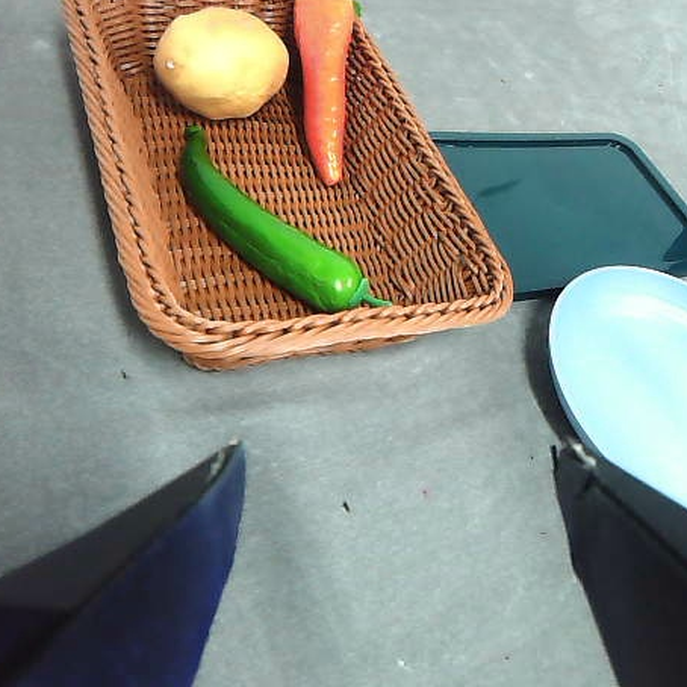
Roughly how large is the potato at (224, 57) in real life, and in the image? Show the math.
Real span ≈ 7.5 cm
Endpoints: (180, 102), (262, 19)
Span in the image = √((262 − 180)² + (102 − 19)²) = 117 px
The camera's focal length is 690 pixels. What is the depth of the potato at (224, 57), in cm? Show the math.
Distance from the camera = focal length × real span / span in the image = 690 × 7.5 / 117 = 44.2 cm
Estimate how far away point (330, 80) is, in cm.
44.7
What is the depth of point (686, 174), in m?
0.64
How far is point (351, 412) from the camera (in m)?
0.36
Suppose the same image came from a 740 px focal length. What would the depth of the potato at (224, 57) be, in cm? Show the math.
Distance from the camera = focal length × real span / span in the image = 740 × 7.5 / 117 = 47.4 cm
